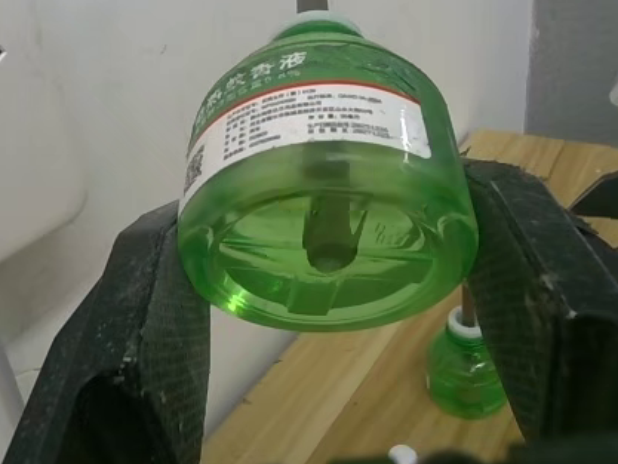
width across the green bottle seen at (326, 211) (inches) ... 2
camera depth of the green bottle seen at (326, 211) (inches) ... 3
